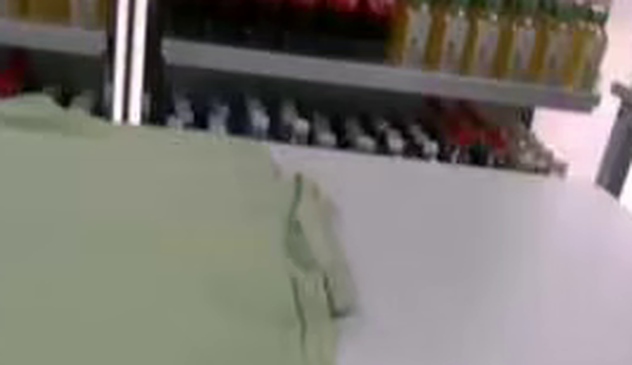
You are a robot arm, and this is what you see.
How far is the surface at (507, 29) from me, looking through this camera, in metres? No need to be exact. 1.6 m
What's the distance to the surface at (545, 3) from the camera position, in metres? No need to be exact. 1.6 m
Between the surface at (356, 1) and the surface at (318, 214), how far is it, in metres? No need to be exact. 1.0 m
Work out how far the surface at (306, 8) is from the camera's viewpoint. Report lengths in metres. No need to be exact. 1.5 m
Give an estimate of the distance between the surface at (507, 29) and the surface at (325, 36). Report lengths in metres. No need to be exact. 0.4 m
Based on this photo, what's the distance between the surface at (545, 3) and the surface at (200, 114), in metres? No need to be exact. 0.7 m
